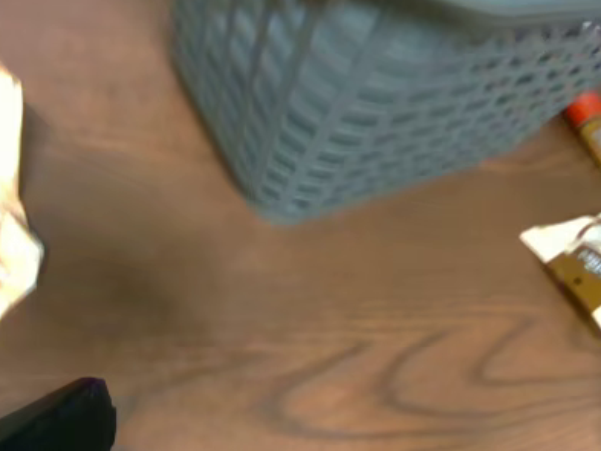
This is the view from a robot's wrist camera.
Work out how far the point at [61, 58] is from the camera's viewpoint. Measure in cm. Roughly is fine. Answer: 45 centimetres
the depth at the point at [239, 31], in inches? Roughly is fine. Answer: 12 inches
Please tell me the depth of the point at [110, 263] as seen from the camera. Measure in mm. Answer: 373 millimetres
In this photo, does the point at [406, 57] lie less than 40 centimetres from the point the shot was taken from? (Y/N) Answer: Y
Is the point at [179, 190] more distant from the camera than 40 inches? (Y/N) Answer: N
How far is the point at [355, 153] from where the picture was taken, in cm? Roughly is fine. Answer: 33 centimetres
